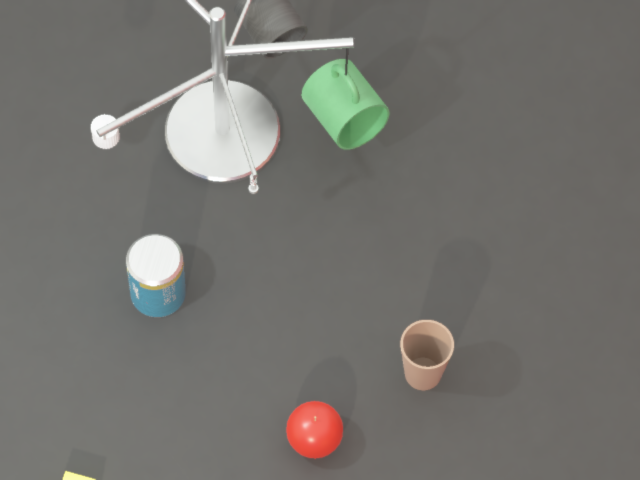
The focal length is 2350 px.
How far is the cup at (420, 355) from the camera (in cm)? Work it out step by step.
Real size ≈ 6.7 cm
Opposite edges: (402, 355), (451, 355)
Size in the image = 451 - 402 = 49 px
Depth = focal length × real size / size in the image = 2350 × 6.7 / 49 = 321.3 cm
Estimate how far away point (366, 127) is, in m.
3.190
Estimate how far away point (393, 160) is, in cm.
324.8
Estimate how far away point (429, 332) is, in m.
3.059
